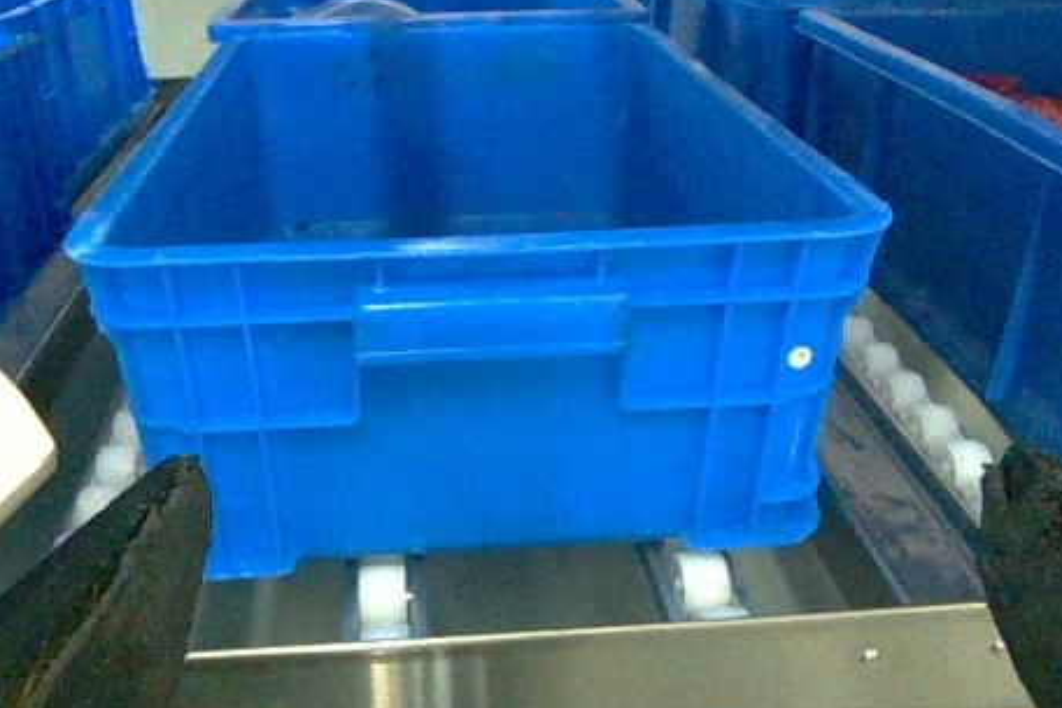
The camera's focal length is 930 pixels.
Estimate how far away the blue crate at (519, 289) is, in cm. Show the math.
Actual size ~ 30.7 cm
Edge pixels: (96, 316), (867, 268)
Size in pixels = sqrt((867 - 96)**2 + (316 - 268)**2) = 772 px
Depth = focal length * actual size / size in pixels = 930 * 30.7 / 772 = 37.0 cm
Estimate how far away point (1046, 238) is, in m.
0.502
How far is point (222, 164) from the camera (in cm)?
61.2
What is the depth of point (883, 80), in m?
0.670
